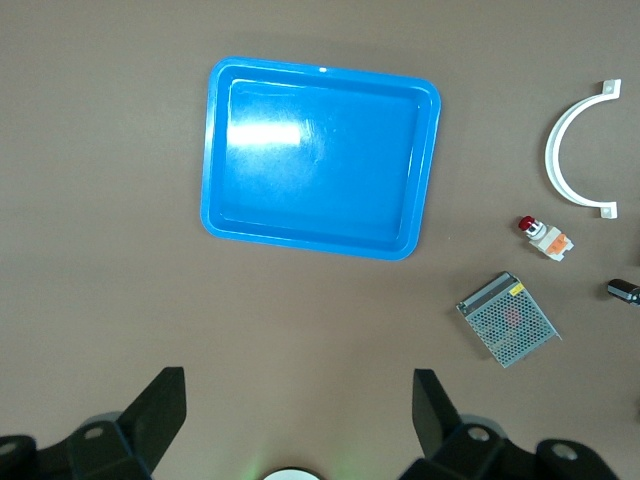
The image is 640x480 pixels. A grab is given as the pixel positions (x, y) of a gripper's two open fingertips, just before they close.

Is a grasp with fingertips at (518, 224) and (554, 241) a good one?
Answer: No

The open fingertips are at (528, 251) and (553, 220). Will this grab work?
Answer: Yes

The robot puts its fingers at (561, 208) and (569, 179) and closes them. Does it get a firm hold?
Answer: Yes

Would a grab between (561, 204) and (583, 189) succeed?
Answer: No

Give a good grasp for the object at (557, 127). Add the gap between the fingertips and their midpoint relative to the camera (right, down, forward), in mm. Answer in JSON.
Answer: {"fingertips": [[536, 155], [559, 153]], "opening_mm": 34, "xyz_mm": [336, -134, 575]}

